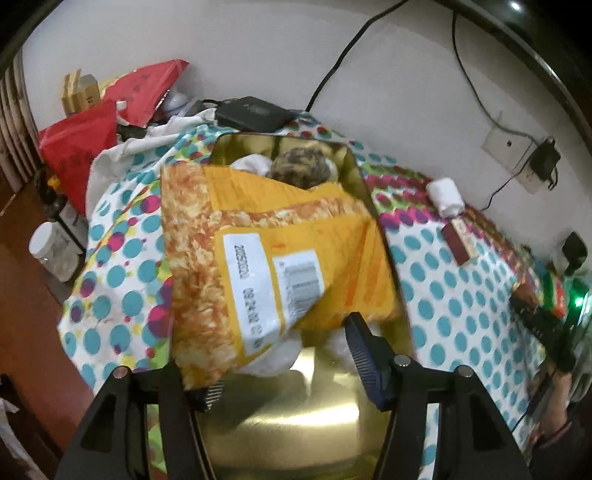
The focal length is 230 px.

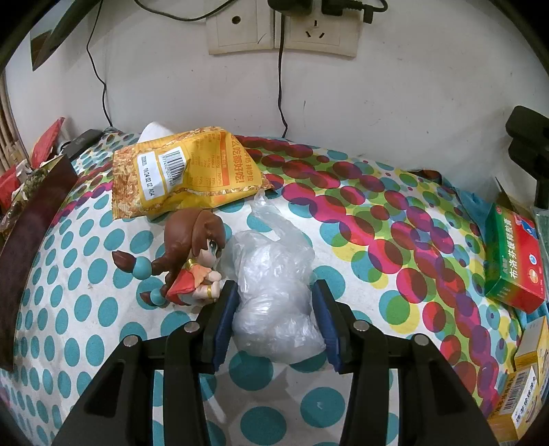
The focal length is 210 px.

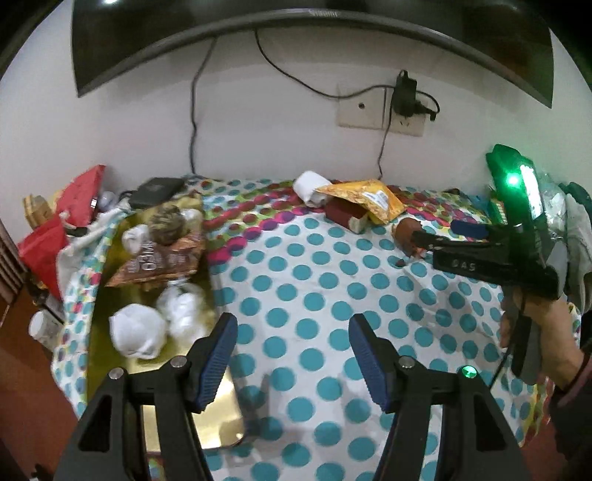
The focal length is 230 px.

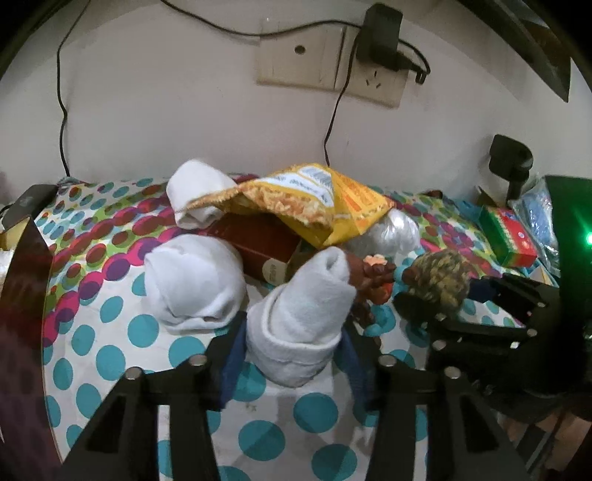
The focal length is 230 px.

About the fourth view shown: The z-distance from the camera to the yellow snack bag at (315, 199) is 10cm.
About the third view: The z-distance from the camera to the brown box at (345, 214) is 32cm.
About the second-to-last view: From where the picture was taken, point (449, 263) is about 16cm away.
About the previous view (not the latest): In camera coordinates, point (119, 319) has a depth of 17cm.
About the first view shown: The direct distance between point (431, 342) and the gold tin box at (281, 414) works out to 16cm.
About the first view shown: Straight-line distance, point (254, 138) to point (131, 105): 31cm.
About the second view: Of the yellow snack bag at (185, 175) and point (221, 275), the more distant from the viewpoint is the yellow snack bag at (185, 175).
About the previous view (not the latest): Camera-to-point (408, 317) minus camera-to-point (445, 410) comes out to 17cm.
